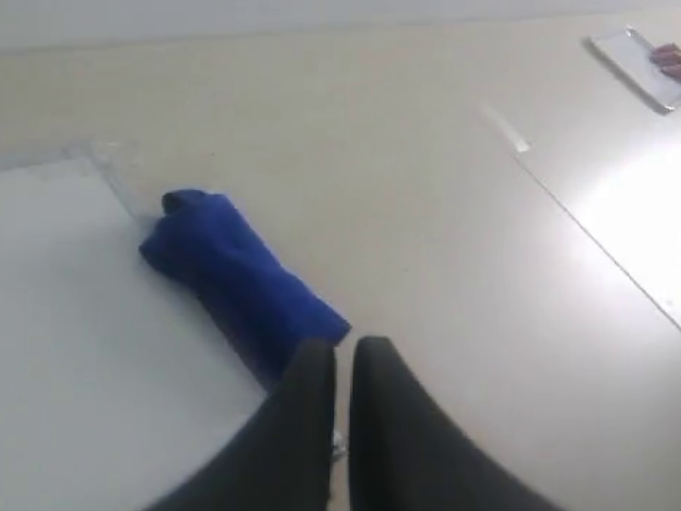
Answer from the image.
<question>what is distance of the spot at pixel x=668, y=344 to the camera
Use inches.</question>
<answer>29.4 inches.</answer>
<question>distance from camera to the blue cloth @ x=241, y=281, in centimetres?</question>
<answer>49.4 centimetres.</answer>
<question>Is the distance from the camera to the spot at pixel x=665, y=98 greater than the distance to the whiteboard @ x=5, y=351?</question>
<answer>Yep.</answer>
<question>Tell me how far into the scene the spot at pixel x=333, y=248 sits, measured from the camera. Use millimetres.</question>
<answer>615 millimetres.</answer>
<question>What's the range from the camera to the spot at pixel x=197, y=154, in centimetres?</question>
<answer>61.2 centimetres.</answer>
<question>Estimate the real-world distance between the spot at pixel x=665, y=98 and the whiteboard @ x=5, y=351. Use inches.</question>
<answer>46.1 inches.</answer>
